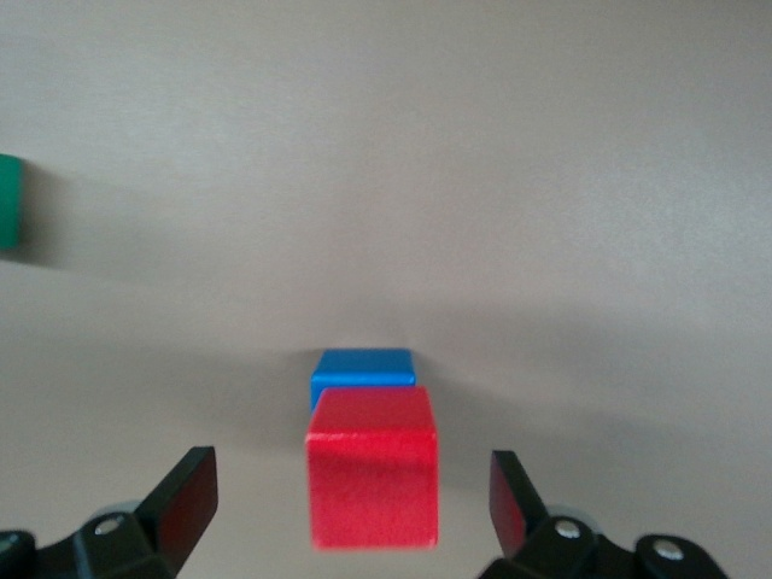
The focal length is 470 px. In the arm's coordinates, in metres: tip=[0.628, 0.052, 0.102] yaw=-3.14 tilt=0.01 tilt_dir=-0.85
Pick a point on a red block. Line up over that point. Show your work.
Red block: pixel (373, 484)
Where the gripper would land: (359, 450)
Gap right in the image ≈ 0.005 m
Gap up in the image ≈ -0.013 m
Image right, in the arm's axes = (cos(yaw), sin(yaw)) = (cos(-3.14), sin(-3.14)) = (-1.000, -0.002)
Image up, in the arm's axes = (-sin(yaw), cos(yaw)) = (0.002, -1.000)
Move = gap right × image right + gap up × image up = 0.005 × (-1.000, -0.002) + (-0.013) × (0.002, -1.000) = (-0.005, 0.013) m
New position = tip + move = (0.628, 0.052) + (-0.005, 0.013) = (0.623, 0.065) m
Length of the move = √((-0.005)² + 0.013²) = 0.014 m
Lined up before moving (within 0.02 m)? 0.014 < 0.02, so yes
